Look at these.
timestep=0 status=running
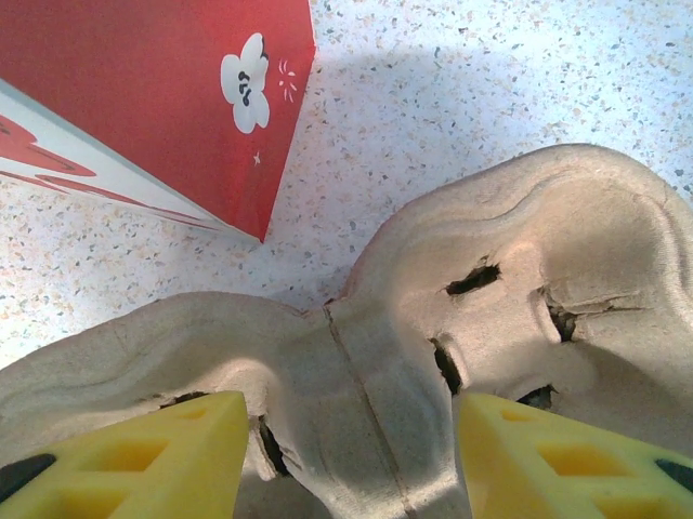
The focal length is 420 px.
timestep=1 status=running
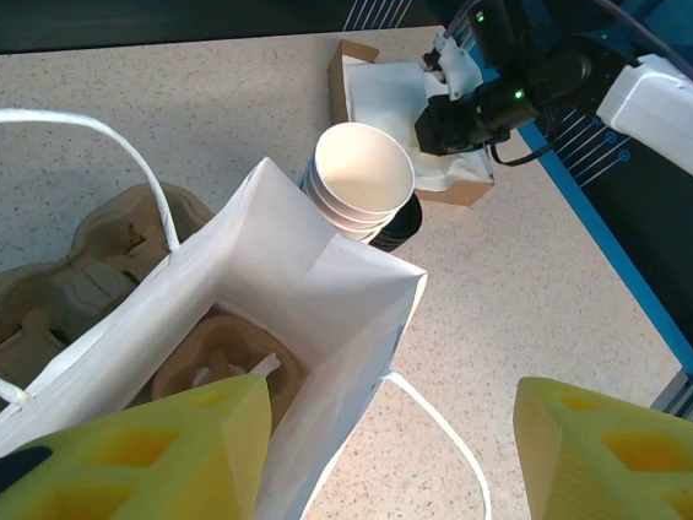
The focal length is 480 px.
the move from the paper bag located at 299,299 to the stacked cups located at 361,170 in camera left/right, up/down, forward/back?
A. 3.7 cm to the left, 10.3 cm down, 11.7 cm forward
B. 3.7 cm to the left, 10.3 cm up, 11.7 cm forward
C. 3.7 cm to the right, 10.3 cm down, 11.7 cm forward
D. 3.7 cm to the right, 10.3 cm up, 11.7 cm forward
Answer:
D
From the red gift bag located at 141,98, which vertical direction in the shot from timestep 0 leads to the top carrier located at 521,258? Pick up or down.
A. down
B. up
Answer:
A
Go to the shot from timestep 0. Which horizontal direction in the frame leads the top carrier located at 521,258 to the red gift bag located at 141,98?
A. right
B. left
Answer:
B
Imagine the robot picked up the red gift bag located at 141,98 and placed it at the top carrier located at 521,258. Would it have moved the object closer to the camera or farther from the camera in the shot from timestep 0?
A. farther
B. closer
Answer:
A
